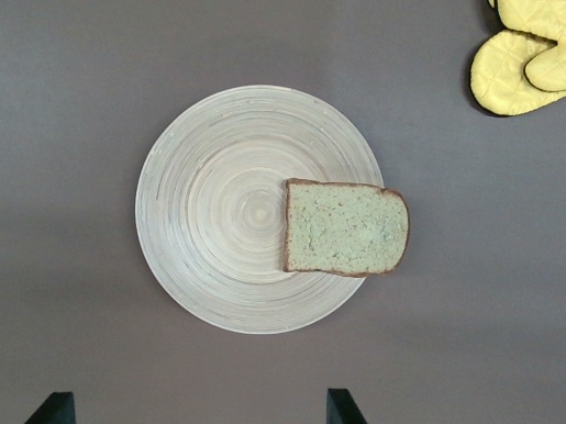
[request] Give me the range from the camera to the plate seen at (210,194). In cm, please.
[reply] Roughly 53.6 cm from the viewpoint.
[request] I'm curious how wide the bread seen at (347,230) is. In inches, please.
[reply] Just about 5.4 in.
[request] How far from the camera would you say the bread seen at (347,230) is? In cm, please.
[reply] Estimated at 49.9 cm.
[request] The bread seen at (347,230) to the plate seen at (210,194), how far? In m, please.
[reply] About 0.173 m, straight-line.
